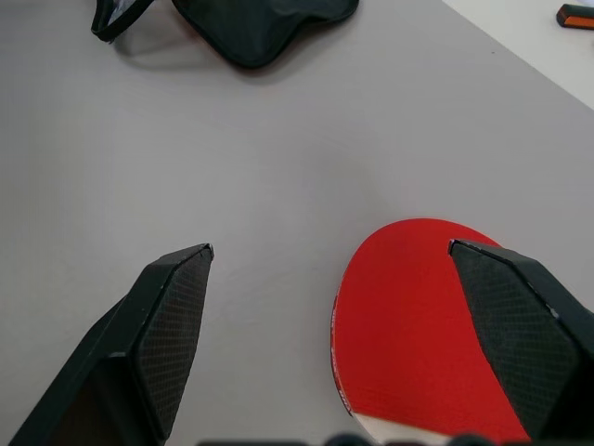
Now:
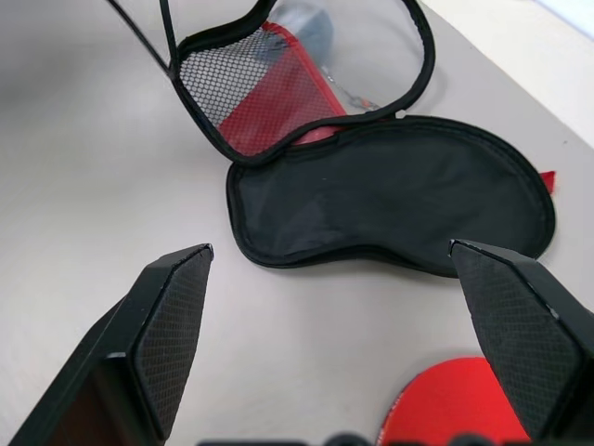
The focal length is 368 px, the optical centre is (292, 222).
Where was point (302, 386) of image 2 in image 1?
[237, 261]
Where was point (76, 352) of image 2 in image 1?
on the gripper
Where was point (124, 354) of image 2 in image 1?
on the gripper
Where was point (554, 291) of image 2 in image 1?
on the gripper
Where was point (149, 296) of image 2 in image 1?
on the gripper
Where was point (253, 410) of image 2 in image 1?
hidden
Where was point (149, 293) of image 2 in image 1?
on the gripper
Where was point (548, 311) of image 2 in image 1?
on the gripper
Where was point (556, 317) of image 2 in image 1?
on the gripper
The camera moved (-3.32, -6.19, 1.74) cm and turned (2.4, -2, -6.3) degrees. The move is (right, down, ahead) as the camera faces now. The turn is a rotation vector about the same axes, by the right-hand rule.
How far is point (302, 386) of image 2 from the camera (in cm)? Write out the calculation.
Same point in image 1: (237, 261)
Lens distortion: small
Without the rotation = (237, 261) rotated by (-2.4, 2, 6.3) degrees = (245, 271)
Shift in y = 271 - 386 = -115 px
Pixels from centre = 271 - 222 = 49 px
Depth = (focal length * move down - pixels from centre * move ahead) / shift = (368 * (-6.19) - 49 * 1.74) / (-115) = (-2277.92 - 85.26) / (-115) = -2363.18 / (-115) = 20.5 cm
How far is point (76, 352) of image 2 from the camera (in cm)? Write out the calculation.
Same point in image 1: it moves with the camera, so can't triangulate
Estimated depth: about 6.0 cm
